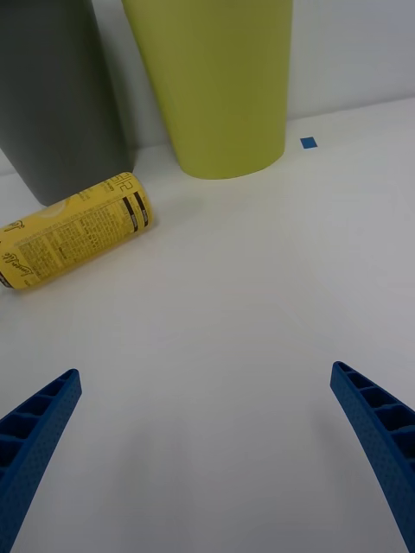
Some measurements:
Q1. What is the true 3D distance from the surface at [127, 90] to the surface at [392, 340]?
A1. about 520 millimeters

Q2. which of the surface at [197, 478] and the surface at [127, 90] does the camera see from farther away
A2. the surface at [127, 90]

Q3. hey which is further back, the surface at [315, 425] or the surface at [395, 141]
A3. the surface at [395, 141]

Q4. Tell me which of the surface at [318, 304] and the surface at [347, 30] sits nearer to the lens.
A4. the surface at [318, 304]

